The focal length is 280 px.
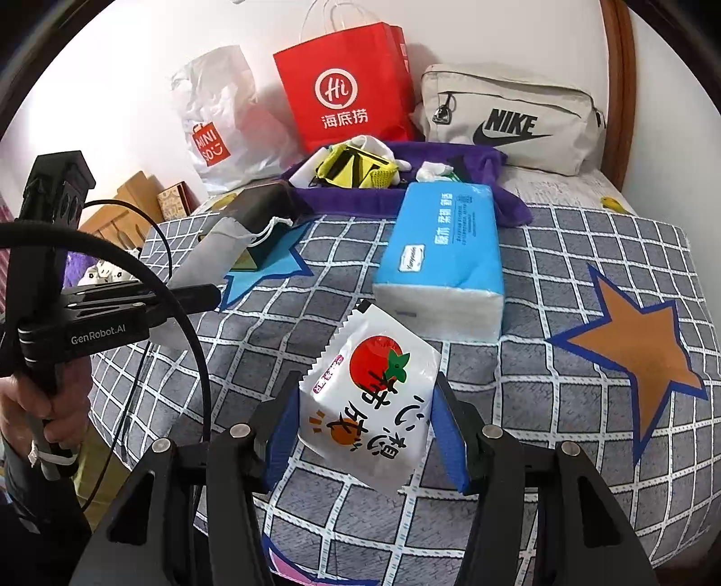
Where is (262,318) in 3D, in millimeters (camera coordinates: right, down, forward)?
(-100, 12, 253)

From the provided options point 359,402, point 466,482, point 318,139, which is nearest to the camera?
point 466,482

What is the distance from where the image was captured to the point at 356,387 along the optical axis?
10.1 cm

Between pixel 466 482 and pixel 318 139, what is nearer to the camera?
pixel 466 482

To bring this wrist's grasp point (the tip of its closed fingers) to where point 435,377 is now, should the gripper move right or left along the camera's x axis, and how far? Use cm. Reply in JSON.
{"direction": "right", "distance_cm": 2.7}

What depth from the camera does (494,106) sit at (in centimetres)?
33.3

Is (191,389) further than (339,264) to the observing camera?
No

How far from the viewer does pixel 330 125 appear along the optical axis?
0.454 metres

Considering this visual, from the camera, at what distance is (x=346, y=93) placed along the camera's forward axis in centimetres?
39.2

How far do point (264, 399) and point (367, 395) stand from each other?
0.134 metres

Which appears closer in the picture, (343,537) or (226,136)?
(343,537)

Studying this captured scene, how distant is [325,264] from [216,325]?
13.5 cm

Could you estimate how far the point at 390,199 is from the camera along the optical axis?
305 mm

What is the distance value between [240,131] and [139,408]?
494mm

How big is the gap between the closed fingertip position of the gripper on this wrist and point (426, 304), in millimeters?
73

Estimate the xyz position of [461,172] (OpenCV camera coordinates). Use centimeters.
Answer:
(14.6, -20.7, 37.5)

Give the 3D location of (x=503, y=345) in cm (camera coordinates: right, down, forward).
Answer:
(10.0, 2.8, 18.3)

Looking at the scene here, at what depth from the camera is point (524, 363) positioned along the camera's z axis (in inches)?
6.65

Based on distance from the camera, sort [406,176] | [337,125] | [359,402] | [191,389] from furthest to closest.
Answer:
[337,125] → [406,176] → [191,389] → [359,402]

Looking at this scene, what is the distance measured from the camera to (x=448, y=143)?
0.405 metres

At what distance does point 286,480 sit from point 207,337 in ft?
0.562

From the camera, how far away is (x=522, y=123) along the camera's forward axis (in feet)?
1.079

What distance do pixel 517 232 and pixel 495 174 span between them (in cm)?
12.3

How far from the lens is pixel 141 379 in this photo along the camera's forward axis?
9.15 inches

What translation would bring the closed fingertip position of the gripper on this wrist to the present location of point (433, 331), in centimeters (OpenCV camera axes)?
(4.7, -1.9, 6.8)

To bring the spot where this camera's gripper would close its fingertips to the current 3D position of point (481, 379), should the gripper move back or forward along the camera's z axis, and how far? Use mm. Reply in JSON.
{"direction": "forward", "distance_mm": 45}

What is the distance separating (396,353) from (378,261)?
183 mm
